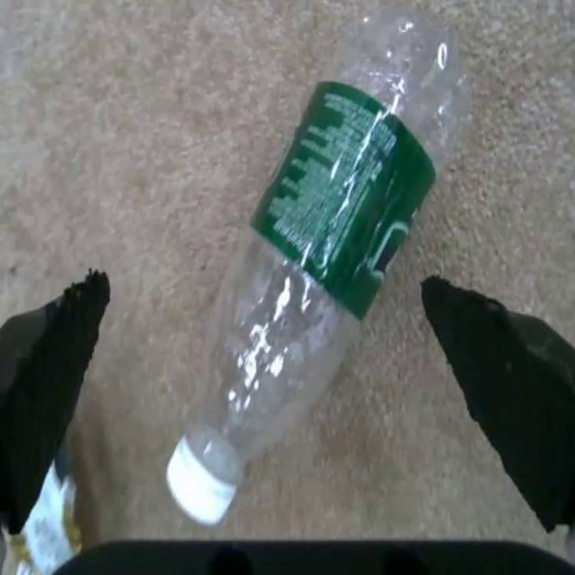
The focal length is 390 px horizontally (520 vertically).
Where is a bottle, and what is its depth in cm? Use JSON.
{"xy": [375, 134], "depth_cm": 14.9}
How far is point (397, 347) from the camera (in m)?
0.195
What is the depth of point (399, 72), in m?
0.153
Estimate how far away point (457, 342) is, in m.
0.108
